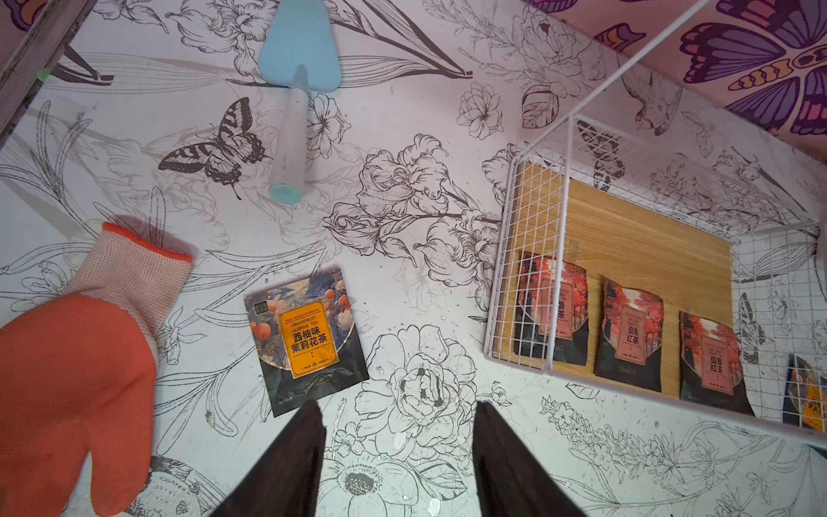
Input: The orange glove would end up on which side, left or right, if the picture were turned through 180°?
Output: Right
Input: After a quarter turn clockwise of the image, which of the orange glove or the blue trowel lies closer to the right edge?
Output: The blue trowel
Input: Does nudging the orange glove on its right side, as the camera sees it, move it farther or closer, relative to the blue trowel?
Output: Farther
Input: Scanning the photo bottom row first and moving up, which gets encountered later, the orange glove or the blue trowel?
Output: The blue trowel
